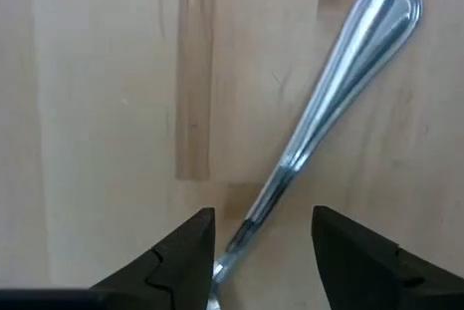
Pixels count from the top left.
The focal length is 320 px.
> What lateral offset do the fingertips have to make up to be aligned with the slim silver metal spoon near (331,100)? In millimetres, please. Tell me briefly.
Probably 22 mm right.
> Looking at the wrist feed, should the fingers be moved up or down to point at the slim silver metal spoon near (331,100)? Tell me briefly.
The gripper should go up.
